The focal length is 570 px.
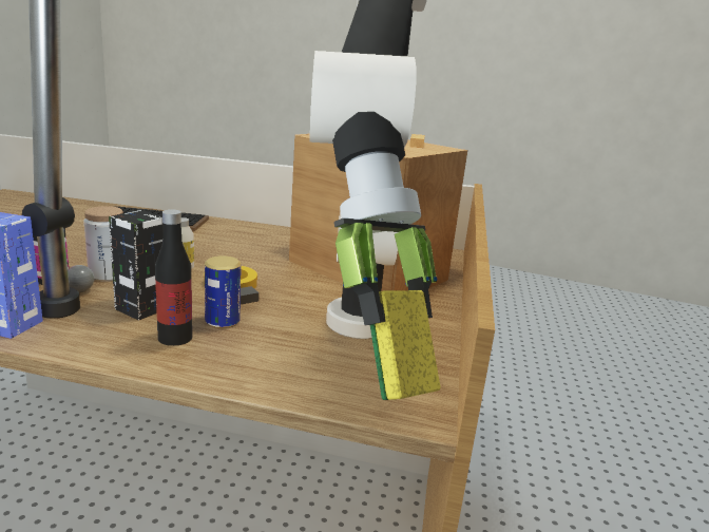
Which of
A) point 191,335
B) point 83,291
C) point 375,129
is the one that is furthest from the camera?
point 83,291

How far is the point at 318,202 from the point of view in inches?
51.31

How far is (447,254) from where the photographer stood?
1344 mm

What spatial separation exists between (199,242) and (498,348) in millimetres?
1748

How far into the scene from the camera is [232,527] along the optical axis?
1.591m

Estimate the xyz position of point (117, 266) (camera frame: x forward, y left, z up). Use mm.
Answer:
(1035, 441, -1)

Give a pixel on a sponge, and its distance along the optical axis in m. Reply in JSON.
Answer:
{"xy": [404, 346], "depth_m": 0.559}

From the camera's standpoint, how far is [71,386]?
2.059 m

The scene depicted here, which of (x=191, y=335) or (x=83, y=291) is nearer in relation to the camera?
(x=191, y=335)

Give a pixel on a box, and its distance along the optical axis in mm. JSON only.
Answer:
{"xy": [135, 261], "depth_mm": 1001}

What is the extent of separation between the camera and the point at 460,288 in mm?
1337

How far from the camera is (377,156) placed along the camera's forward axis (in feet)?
1.908

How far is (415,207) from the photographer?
1.892ft

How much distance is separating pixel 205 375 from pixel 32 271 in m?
0.370

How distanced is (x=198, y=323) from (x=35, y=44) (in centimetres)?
53.5

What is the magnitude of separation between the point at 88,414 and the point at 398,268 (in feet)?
4.647

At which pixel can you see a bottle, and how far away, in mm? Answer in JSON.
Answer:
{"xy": [173, 284], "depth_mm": 928}

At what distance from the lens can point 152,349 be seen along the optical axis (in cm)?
94.8

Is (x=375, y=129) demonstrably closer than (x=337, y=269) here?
Yes

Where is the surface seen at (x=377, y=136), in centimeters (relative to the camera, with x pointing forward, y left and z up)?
(57.7, -2.2, 13.0)
